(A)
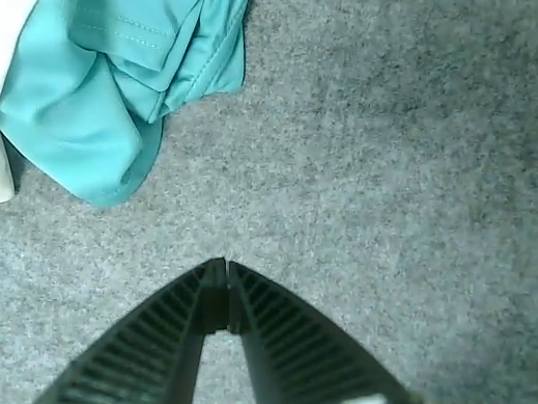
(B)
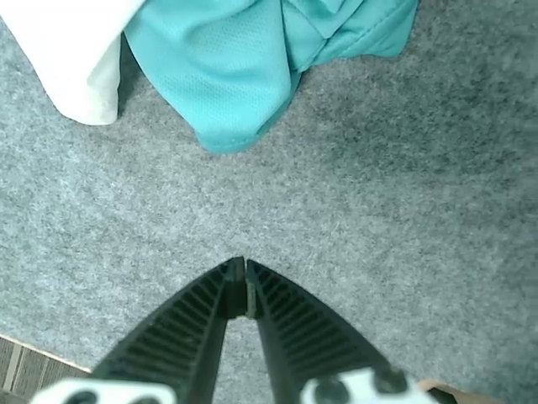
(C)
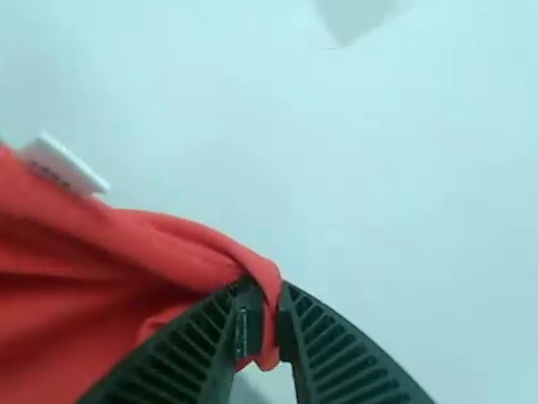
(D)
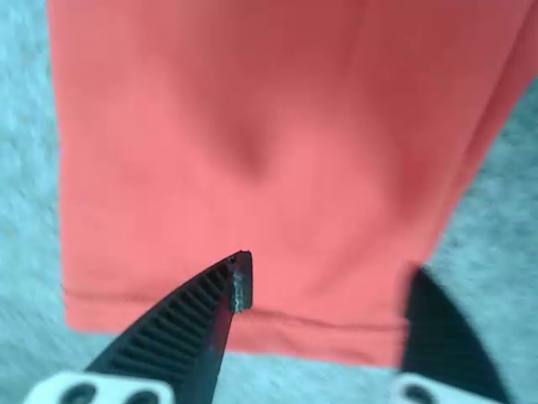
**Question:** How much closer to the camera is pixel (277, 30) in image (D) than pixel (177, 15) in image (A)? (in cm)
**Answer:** 6.8 cm

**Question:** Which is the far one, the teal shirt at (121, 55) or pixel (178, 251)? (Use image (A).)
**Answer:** pixel (178, 251)

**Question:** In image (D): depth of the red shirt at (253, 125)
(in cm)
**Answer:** 15.2 cm

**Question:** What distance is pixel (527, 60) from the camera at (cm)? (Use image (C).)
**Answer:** 39.4 cm

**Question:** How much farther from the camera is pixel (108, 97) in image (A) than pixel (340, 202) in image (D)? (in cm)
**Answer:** 4.8 cm

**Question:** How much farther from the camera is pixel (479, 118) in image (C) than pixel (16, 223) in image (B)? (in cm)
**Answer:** 19.5 cm

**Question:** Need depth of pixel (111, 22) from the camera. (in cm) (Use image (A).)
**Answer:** 20.0 cm

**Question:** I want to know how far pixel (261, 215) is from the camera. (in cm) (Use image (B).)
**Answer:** 20.2 cm

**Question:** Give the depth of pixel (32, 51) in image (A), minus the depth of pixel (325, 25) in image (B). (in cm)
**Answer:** 3.5 cm

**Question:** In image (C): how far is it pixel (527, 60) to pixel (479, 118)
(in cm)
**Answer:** 5.7 cm

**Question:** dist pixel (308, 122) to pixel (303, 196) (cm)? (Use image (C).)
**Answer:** 6.8 cm

